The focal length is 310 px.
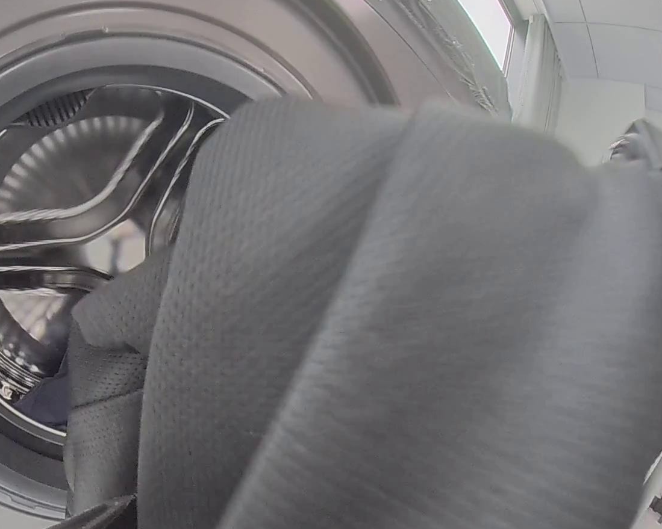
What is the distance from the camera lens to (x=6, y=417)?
0.136 metres

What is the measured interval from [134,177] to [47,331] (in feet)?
0.803

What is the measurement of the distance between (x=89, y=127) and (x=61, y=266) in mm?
186

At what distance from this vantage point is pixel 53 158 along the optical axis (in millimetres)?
302

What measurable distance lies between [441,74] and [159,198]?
0.352 metres

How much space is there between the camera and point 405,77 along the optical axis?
0.233 m

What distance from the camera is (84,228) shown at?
326mm

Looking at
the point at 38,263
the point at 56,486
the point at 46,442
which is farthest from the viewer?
the point at 38,263

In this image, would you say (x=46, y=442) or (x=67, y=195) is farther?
(x=67, y=195)

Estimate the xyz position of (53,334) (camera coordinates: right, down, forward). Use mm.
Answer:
(-383, 77, 324)

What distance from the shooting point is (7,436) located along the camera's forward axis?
0.127 metres

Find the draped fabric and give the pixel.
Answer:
[404, 422]

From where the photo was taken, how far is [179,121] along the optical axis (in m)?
0.403

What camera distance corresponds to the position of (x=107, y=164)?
13.54 inches

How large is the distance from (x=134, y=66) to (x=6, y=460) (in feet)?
0.811

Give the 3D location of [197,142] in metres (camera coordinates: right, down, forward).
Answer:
(-0.183, -0.181, 0.422)

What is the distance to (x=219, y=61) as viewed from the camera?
0.494 ft

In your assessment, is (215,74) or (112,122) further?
(112,122)
